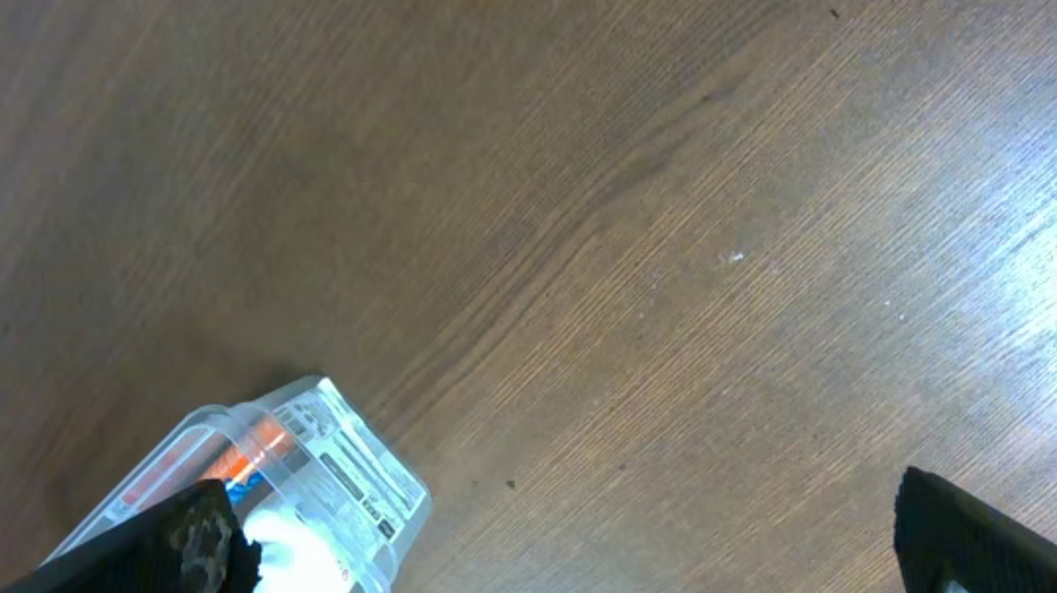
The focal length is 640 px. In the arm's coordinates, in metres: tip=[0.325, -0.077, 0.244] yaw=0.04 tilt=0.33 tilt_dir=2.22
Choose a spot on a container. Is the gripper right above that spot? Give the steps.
Container: at (331, 501)
Where the gripper would land: (634, 273)
Error right in the picture: about -0.143 m
Error up in the picture: about -0.109 m
Picture right, in the arm's axes = (cos(yaw), sin(yaw)) = (cos(0.04), sin(0.04)) = (0.999, 0.040)
Picture up, in the arm's axes = (-sin(yaw), cos(yaw)) = (-0.040, 0.999)
Move = error right * picture right + error up * picture up = -0.143 * (0.999, 0.040) + (-0.109) * (-0.040, 0.999) = (-0.138, -0.115) m
Target = tip + move = (0.325, -0.077) + (-0.138, -0.115) = (0.187, -0.192) m
Length of the move = sqrt((-0.138)^2 + (-0.115)^2) = 0.180 m
Lined up (within 0.02 m)? 0.180 >= 0.02, so no
